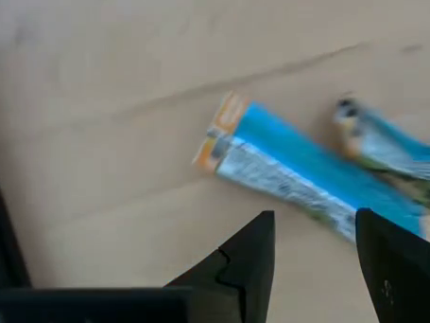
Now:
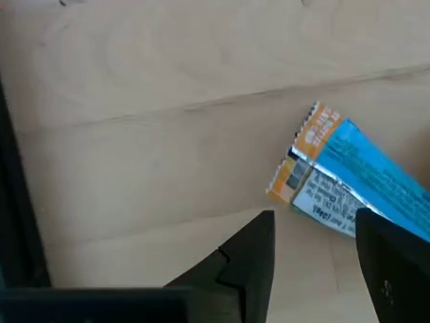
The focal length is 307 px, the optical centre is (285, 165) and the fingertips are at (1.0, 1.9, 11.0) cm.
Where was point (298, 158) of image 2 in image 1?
[216, 136]
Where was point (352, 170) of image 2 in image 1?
[261, 139]
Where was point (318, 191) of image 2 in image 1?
[237, 159]
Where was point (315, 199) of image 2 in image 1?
[234, 165]
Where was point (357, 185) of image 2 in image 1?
[267, 150]
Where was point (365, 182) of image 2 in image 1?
[273, 147]
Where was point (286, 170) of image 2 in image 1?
[209, 146]
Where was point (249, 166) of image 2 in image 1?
[177, 146]
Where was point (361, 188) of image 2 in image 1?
[271, 152]
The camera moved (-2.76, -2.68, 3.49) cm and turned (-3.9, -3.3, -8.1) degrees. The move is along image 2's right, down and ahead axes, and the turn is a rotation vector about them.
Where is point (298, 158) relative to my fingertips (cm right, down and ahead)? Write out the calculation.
In image 1: (216, 136)
Lens distortion: small
Without the rotation = (216, 136) rotated by (3.9, 3.3, 8.1) degrees = (240, 107)
Shift in x = 240 - 298 = -58 px
Pixels from centre = 240 - 285 = -45 px
Depth = (focal length * move right - pixels from centre * move ahead) / shift = (307 * (-2.76) - (-45) * 3.49) / (-58) = (-847.32 - (-157.05)) / (-58) = -690.27 / (-58) = 11.9 cm
Right of the camera = (x - centre x) * depth / focal length = (298 - 285) * 11.9 / 307 = 0.5 cm
Down from the camera = (y - centre y) * depth / focal length = (158 - 165) * 11.9 / 307 = -0.3 cm
Offset = (right, down, depth) - fingertips = (0.5, -0.3, 11.9) - (1.0, 1.9, 11.0) = (-0.5, -2.2, 0.9) cm
Would the fingertips close on that exact spot? no
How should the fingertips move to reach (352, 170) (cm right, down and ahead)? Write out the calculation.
In image 1: (261, 139)
Lens distortion: small
Without the rotation = (261, 139) rotated by (3.9, 3.3, 8.1) degrees = (284, 116)
Shift in x = 284 - 352 = -68 px
Pixels from centre = 284 - 285 = -1 px
Depth = (focal length * move right - pixels from centre * move ahead) / shift = (307 * (-2.76) - (-1) * 3.49) / (-68) = (-847.32 - (-3.49)) / (-68) = -843.83 / (-68) = 12.4 cm
Right of the camera = (x - centre x) * depth / focal length = (352 - 285) * 12.4 / 307 = 2.7 cm
Down from the camera = (y - centre y) * depth / focal length = (170 - 165) * 12.4 / 307 = 0.2 cm
Offset = (right, down, depth) - fingertips = (2.7, 0.2, 12.4) - (1.0, 1.9, 11.0) = (1.7, -1.7, 1.4) cm
Would the fingertips close on that exact spot? no
